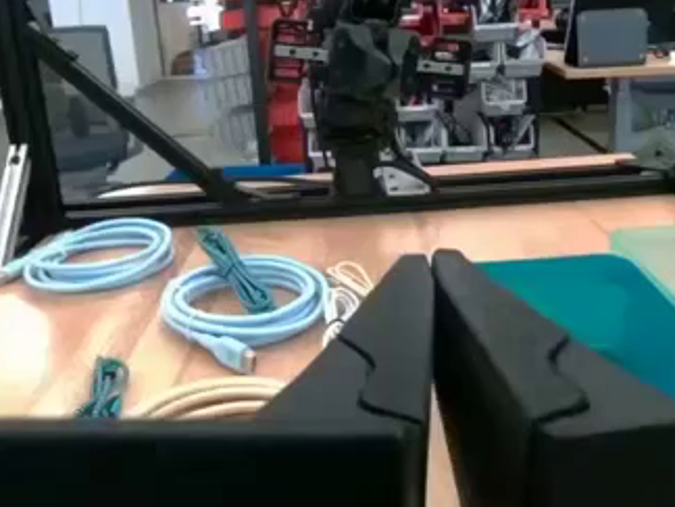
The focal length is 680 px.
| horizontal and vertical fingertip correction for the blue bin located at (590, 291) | right: 14.2 centimetres; down: 17.9 centimetres |
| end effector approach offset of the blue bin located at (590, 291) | 29.3 centimetres |
